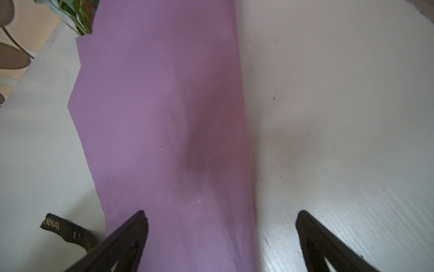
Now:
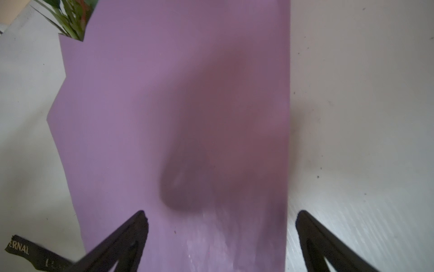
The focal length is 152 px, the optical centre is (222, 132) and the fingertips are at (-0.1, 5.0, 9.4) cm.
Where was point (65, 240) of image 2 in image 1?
[90, 213]
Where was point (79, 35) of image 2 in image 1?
[89, 32]
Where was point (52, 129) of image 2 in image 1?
[74, 116]
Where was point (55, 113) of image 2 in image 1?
[75, 100]
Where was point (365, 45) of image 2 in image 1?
out of view
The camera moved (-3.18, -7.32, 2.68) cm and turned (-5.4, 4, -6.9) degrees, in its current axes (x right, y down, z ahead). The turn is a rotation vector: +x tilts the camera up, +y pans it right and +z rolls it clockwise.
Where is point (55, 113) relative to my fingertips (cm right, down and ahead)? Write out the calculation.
Match in image 1: (75, 100)
Lens distortion: small
Without the rotation = (75, 100) rotated by (5.4, -4, 6.9) degrees = (54, 61)
Shift in y = 61 - 113 = -52 px
Pixels from centre = 61 - 132 = -71 px
Depth = (focal length * move down - pixels from centre * move ahead) / shift = (152 * (-7.32) - (-71) * 2.68) / (-52) = (-1112.64 - (-190.28)) / (-52) = -922.36 / (-52) = 17.7 cm
Right of the camera: about -19.4 cm
Down from the camera: about -2.0 cm
Offset = (right, down, depth) - fingertips = (-19.4, -2.0, 17.7) - (-0.1, 5.0, 9.4) = (-19.3, -7.0, 8.3) cm
Between the fingers? no
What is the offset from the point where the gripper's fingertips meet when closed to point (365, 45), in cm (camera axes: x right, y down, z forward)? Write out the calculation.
Match in image 1: out of view, so can't triangulate
Depth by eye: about 11.4 cm
Right of the camera: about 10.8 cm
Down from the camera: about -6.1 cm
Offset = (right, down, depth) - fingertips = (10.8, -6.1, 11.4) - (-0.1, 5.0, 9.4) = (10.9, -11.1, 2.0) cm
Between the fingers? no
